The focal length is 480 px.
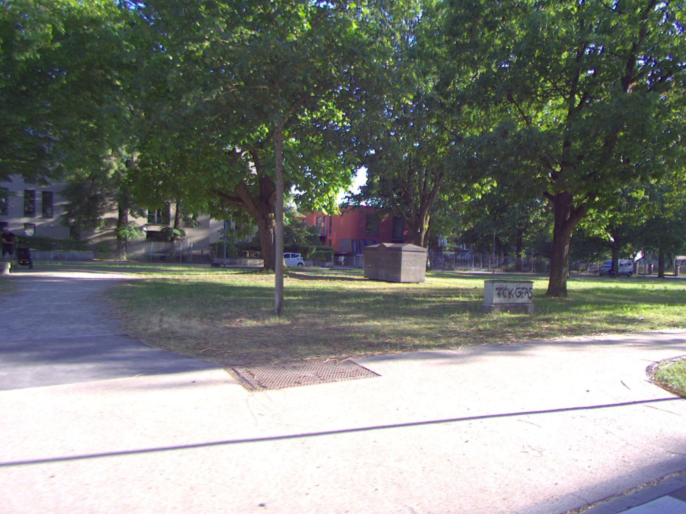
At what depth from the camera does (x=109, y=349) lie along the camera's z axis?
5.89m

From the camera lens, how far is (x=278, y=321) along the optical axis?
26.0 feet

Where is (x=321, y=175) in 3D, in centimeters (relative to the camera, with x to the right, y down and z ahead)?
(-97, -350, 2154)

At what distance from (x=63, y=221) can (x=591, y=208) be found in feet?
135

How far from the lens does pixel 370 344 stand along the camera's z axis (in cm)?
689

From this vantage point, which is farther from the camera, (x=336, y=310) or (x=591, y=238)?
(x=591, y=238)

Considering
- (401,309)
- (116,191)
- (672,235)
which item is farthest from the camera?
(672,235)

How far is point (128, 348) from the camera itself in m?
5.97

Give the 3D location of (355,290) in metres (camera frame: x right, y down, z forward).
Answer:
(0.37, 0.92, 13.80)

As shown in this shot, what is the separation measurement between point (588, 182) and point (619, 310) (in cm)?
357

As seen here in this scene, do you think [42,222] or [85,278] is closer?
[85,278]

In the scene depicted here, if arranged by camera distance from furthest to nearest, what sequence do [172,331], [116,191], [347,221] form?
[347,221]
[116,191]
[172,331]

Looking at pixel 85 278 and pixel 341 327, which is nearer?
pixel 341 327

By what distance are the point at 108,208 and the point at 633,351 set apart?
48.0m

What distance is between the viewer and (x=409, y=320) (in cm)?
893

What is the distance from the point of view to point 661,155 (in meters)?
11.7

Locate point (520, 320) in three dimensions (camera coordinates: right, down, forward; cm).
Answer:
(355, 122, 960)

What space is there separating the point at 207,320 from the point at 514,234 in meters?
64.0

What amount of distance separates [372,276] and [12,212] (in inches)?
1445

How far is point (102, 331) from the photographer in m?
6.86

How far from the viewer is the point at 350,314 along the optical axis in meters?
9.03

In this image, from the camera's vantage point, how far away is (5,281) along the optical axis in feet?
37.2

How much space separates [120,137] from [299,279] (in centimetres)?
1001
